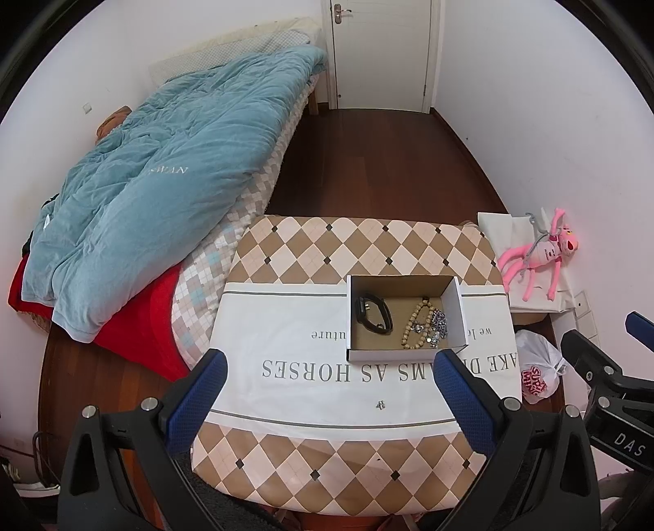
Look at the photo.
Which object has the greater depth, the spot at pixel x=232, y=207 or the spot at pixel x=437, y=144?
spot at pixel x=437, y=144
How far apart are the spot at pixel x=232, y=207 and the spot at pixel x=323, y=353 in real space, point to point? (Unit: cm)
41.8
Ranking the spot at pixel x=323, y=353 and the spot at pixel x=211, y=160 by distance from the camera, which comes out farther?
spot at pixel x=211, y=160
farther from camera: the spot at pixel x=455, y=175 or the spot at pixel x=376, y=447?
spot at pixel x=455, y=175
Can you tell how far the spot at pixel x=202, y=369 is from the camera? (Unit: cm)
8.4
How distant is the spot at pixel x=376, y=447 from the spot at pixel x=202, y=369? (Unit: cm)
34.0
